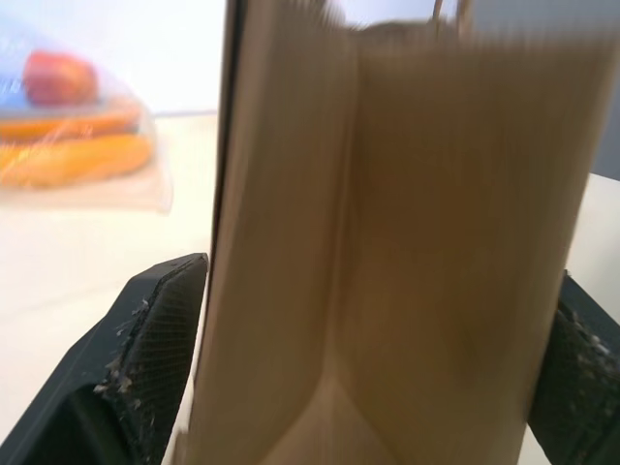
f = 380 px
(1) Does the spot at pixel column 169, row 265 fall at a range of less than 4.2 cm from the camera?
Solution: No.
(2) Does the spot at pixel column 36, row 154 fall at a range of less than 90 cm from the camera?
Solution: Yes.
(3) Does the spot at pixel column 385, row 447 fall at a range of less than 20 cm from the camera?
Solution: Yes.
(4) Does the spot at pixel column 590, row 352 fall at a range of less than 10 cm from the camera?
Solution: Yes.
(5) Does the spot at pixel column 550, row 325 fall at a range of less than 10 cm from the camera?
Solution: Yes.
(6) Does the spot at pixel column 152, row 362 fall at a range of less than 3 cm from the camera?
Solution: No.
